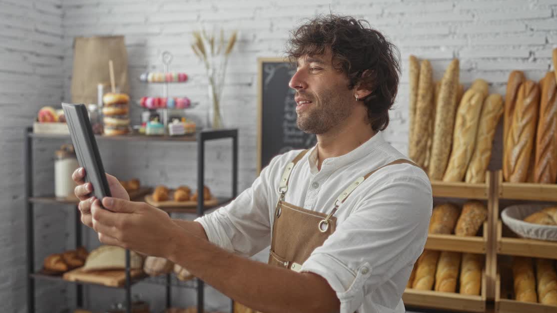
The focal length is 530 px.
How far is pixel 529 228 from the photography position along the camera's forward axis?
239 cm

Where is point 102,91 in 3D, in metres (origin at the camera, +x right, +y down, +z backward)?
(-1.07, -0.40, -3.20)

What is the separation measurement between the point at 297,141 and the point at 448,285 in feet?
3.77

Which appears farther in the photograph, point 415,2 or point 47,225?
point 47,225

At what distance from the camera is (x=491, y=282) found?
99.6 inches

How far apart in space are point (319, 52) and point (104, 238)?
84 centimetres

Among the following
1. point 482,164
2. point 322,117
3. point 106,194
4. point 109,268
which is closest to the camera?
point 106,194

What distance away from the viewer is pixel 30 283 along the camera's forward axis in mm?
3182

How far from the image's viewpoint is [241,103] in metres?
3.22

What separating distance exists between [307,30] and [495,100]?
1.43 meters

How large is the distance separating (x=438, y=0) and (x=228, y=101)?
1.32 m

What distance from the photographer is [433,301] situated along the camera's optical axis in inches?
97.7

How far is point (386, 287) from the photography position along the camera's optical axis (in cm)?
140

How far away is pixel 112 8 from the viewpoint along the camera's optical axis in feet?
11.3

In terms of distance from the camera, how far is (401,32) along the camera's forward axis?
2.89 meters

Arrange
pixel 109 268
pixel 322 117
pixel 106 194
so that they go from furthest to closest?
pixel 109 268
pixel 322 117
pixel 106 194

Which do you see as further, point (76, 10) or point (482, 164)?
point (76, 10)

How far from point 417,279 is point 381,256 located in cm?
148

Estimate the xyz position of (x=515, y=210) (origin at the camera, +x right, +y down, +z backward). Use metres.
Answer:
(1.17, 0.27, -2.63)

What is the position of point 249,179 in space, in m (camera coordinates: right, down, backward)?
(-0.18, 0.14, -3.24)

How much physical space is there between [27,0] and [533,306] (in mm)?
3268

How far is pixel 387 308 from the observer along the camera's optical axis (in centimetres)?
140

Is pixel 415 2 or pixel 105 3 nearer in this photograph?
pixel 415 2
